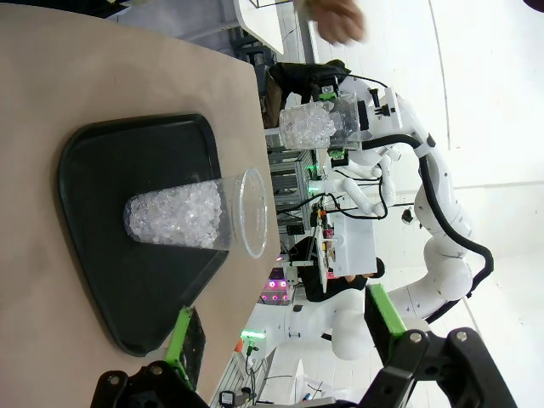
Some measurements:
Q1. Depth to the black tray located at (102,280), please.
A1. It's about 0.284 m away.

Q2. For this image, determine the depth of point (206,302).
A2. Approximately 0.515 m.

Q3. How far from the camera would you say point (373,121) is?
A3. 0.508 m from the camera.

Q4. Compare the depth of point (170,130) and point (523,231). Which is farther?
A4. Point (523,231) is more distant.

